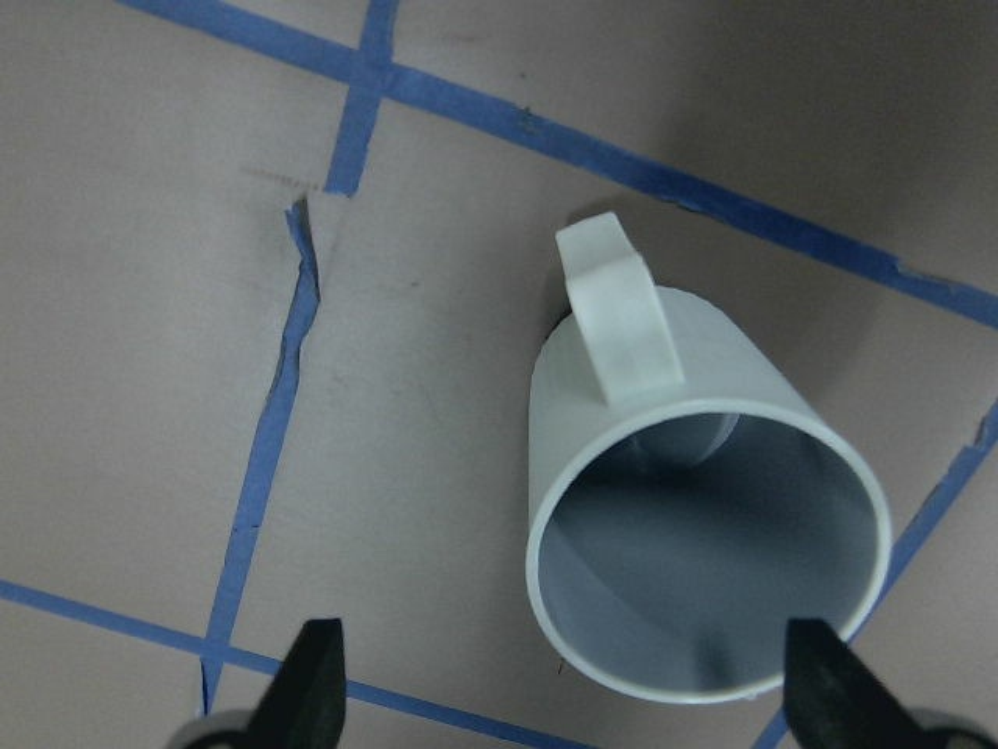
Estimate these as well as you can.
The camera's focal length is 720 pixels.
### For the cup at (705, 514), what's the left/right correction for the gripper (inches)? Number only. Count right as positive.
+2.1

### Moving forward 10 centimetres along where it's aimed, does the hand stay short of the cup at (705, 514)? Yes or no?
no

